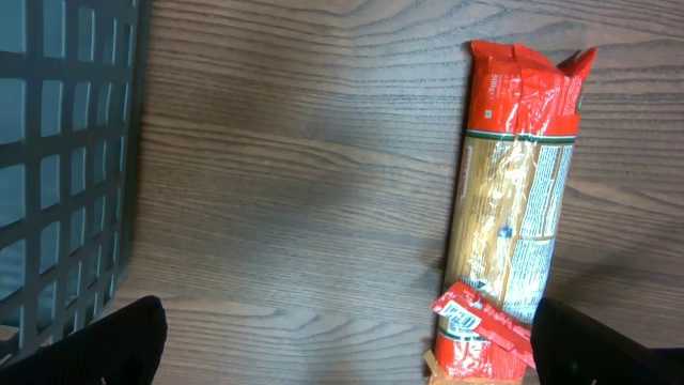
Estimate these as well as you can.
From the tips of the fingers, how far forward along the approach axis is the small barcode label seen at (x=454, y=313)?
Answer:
0.155 m in the pointing direction.
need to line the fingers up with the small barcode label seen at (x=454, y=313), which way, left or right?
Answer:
For the small barcode label seen at (x=454, y=313), it's right.
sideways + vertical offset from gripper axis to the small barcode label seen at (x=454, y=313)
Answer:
The in-plane displacement from the gripper axis to the small barcode label seen at (x=454, y=313) amounts to 0.097 m to the right and 0.155 m down.
